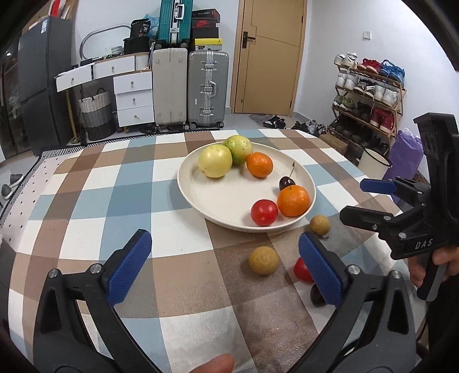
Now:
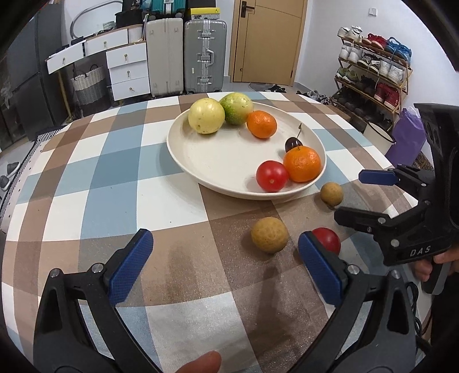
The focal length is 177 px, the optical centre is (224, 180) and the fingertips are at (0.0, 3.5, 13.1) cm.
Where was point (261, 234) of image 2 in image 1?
[256, 260]
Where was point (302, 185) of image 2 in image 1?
[293, 219]
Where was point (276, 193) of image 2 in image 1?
[269, 227]
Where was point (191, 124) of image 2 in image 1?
[201, 168]
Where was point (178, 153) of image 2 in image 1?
[187, 191]
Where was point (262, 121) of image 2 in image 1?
[260, 162]
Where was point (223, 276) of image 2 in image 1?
[225, 293]
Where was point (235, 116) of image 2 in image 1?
[236, 157]
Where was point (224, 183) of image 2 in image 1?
[225, 218]
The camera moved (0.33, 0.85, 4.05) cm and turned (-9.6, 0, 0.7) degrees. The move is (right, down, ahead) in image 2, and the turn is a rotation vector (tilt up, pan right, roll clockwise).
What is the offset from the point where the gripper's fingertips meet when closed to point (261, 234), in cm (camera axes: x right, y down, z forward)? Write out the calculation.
Same point in image 1: (256, 260)
Lens distortion: small
With the camera's turn undone = (256, 260) rotated by (9.6, 0, -0.7) degrees = (255, 226)
Shift in y = 226 - 234 = -8 px, too small to triangulate
Depth ≈ 14.9 cm
Right of the camera ≈ 3.3 cm
Down from the camera ≈ 4.8 cm
From the fingertips = (right, down, depth) - fingertips = (3.3, 4.8, 14.9) - (0.0, 3.5, 13.1) = (3.3, 1.3, 1.8) cm
Would the fingertips close on that exact spot? maybe
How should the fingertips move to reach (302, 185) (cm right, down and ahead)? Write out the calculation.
Same point in image 1: (293, 219)
Lens distortion: small
With the camera's turn undone = (293, 219) rotated by (9.6, 0, -0.7) degrees = (292, 188)
Shift in x = 292 - 302 = -10 px
Pixels from centre = 292 - 224 = 68 px
Depth = (focal length × move right - pixels from centre × move ahead) / shift = (177 × 0.33 - 68 × 4.05) / (-10) = (58.41 - 275.4) / (-10) = -216.99 / (-10) = 21.7 cm
Right of the camera ≈ 10.3 cm
Down from the camera ≈ 0.6 cm
From the fingertips = (right, down, depth) - fingertips = (10.3, 0.6, 21.7) - (0.0, 3.5, 13.1) = (10.3, -2.9, 8.6) cm
Would the fingertips close on that exact spot? no
